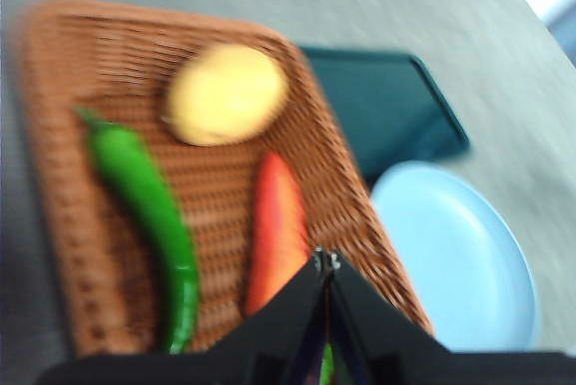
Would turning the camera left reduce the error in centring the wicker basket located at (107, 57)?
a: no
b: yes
b: yes
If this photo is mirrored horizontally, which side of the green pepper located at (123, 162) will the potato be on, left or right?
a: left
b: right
a: left
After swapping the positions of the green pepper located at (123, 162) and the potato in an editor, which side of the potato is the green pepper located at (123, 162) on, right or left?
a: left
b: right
b: right
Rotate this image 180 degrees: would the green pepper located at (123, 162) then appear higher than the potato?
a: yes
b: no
a: yes
